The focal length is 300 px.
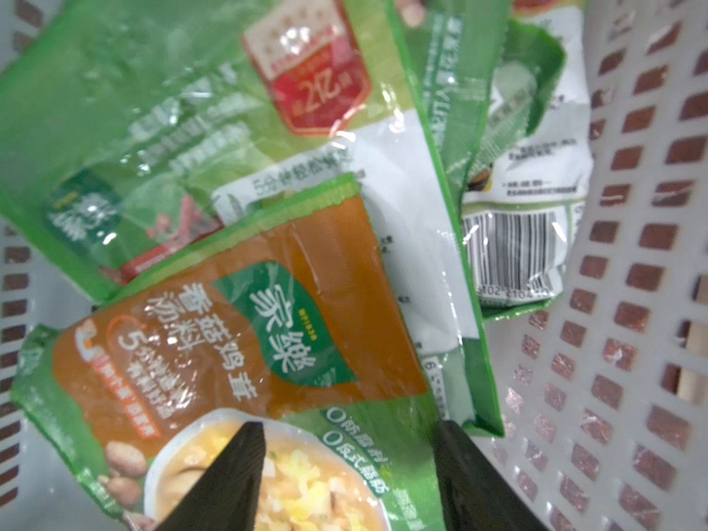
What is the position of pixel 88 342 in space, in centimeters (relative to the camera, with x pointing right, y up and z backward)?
(-7.9, -2.1, -8.6)

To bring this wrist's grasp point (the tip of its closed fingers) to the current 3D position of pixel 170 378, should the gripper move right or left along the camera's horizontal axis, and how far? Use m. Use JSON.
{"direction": "left", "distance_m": 0.053}

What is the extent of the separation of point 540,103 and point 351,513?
12.7 centimetres

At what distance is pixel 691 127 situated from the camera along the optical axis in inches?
3.06

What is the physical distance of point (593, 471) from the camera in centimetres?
8.7

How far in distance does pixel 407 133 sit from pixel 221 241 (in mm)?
53

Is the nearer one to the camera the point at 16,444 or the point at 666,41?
the point at 666,41

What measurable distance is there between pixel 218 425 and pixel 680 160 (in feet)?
0.478

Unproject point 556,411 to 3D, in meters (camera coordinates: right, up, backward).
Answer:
(0.067, -0.045, -0.100)

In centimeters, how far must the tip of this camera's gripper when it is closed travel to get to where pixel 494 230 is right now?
7.9

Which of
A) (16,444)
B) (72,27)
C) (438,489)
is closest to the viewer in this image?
(72,27)

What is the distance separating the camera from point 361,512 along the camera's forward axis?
96 mm

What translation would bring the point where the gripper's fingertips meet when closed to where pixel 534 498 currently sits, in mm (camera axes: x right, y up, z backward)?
(63, -24, -7)

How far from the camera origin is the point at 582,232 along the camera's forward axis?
100 millimetres

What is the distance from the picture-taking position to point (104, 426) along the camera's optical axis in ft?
0.300

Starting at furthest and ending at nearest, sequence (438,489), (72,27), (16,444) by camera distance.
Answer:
(16,444) → (438,489) → (72,27)

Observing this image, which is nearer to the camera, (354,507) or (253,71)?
(253,71)

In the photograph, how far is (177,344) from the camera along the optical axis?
85 mm

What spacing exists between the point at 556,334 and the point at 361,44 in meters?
0.103

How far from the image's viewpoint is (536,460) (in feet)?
0.342

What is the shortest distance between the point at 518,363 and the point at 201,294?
0.115 metres

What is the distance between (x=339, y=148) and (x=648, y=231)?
0.284 feet

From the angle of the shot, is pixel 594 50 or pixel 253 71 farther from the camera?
pixel 594 50

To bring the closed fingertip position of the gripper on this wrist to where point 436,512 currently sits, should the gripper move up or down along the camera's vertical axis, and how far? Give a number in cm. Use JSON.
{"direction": "down", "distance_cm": 2.5}

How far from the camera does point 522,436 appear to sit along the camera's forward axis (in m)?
0.111

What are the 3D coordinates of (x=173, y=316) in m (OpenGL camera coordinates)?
(-0.051, -0.013, -0.083)

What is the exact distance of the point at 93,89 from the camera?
7.2 centimetres
